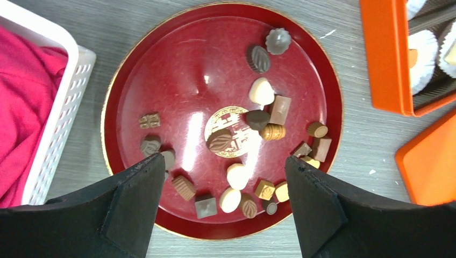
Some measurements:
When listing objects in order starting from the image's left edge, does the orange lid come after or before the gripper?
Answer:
after
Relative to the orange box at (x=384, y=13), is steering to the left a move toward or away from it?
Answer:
away from
